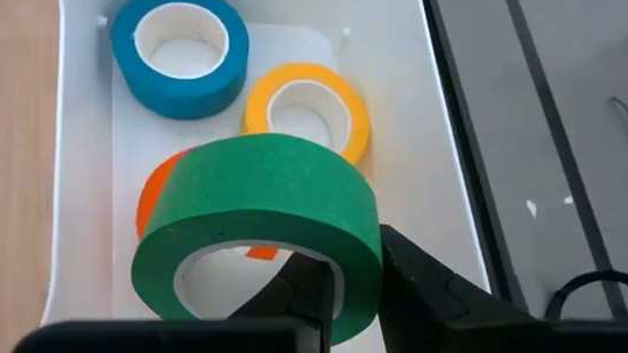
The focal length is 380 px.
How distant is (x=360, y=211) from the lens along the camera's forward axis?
0.280 feet

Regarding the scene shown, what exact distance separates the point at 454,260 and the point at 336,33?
141mm

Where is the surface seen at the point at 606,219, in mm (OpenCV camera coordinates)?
(1123, 166, 1431)

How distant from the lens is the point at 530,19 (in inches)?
65.21

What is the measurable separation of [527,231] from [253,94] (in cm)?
140.0

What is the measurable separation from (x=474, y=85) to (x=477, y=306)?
1.560 m

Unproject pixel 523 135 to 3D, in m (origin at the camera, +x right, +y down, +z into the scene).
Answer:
(0.809, -0.157, 1.444)

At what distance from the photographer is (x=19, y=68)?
185mm

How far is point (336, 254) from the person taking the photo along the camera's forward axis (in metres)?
0.081

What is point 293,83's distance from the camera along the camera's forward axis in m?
0.187

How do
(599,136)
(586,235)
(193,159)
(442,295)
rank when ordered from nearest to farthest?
(442,295)
(193,159)
(586,235)
(599,136)

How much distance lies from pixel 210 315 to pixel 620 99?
6.910ft

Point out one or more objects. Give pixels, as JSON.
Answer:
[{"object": "green tape ring", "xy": [260, 227]}, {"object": "orange tape ring", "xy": [155, 199]}, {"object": "blue tape ring", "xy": [181, 49]}, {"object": "yellow tape ring", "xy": [307, 108]}]

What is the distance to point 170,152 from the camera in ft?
0.610

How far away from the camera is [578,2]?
5.825ft

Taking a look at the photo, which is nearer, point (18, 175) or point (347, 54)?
point (18, 175)

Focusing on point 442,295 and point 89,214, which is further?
point 89,214

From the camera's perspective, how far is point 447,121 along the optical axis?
0.477ft
